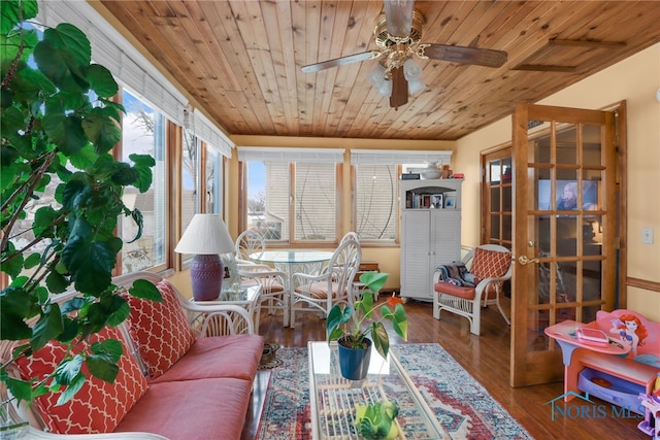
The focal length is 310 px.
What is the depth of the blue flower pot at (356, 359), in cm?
155.4
